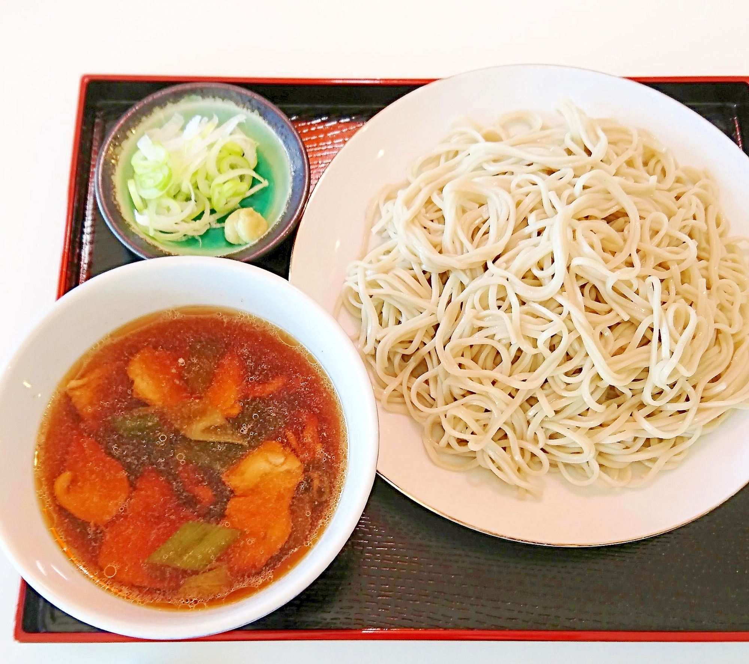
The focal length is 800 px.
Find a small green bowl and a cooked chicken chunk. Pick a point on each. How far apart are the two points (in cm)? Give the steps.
Small green bowl: at (270, 167), depth ≈ 39.4 cm
Cooked chicken chunk: at (260, 505), depth ≈ 28.6 cm
Difference across the image ≈ 14.3 cm
Depth difference = 39.4 - 28.6 = 10.8 cm
Distance = sqrt(difference across the image^2 + depth difference^2) = sqrt(14.3^2 + 10.8^2) = 17.9 cm
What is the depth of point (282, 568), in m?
0.280
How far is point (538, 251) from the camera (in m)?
0.359
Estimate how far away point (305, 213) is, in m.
0.371
